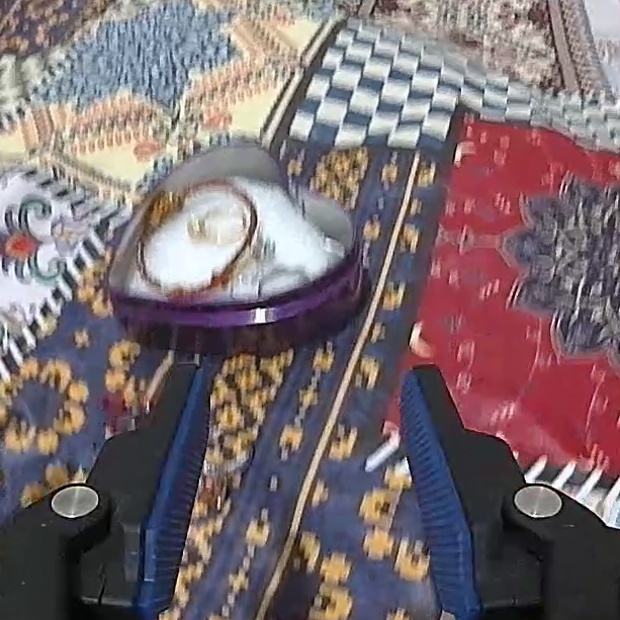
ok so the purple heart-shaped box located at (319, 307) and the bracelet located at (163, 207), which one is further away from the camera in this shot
The bracelet
